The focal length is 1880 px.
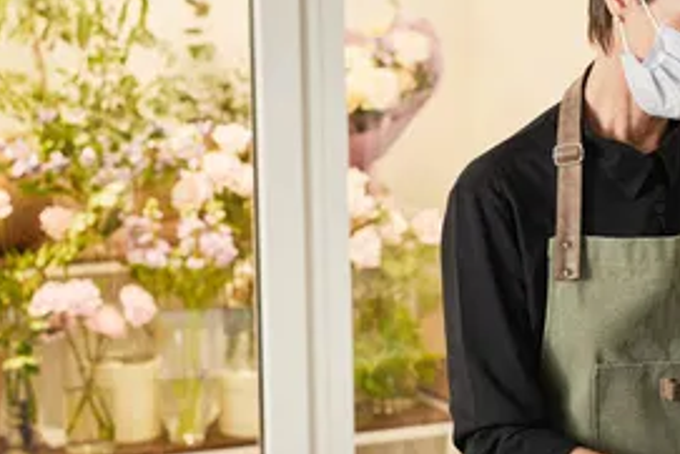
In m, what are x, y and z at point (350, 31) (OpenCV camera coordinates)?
(0.02, -0.37, 3.63)

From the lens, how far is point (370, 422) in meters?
3.72

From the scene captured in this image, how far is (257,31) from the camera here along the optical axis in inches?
139

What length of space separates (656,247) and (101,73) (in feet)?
4.96

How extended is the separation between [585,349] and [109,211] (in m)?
1.50

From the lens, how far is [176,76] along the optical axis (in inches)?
138

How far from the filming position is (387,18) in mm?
3654

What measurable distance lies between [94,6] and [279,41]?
1.13 ft

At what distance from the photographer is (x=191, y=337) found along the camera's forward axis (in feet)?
11.7

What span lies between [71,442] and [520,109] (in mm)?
1104

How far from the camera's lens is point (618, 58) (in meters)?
2.22

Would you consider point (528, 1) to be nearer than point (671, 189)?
No

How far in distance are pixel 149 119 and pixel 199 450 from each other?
64cm

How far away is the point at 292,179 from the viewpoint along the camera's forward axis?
3.56 metres

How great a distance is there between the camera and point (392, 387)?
12.2ft

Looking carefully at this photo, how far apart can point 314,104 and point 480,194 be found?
144 centimetres

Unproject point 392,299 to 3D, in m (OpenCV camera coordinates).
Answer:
(0.10, 0.14, 3.70)

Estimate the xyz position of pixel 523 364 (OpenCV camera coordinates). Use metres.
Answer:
(0.21, 0.16, 2.13)

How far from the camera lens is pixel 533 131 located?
2.24m

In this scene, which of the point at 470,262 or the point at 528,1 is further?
the point at 528,1
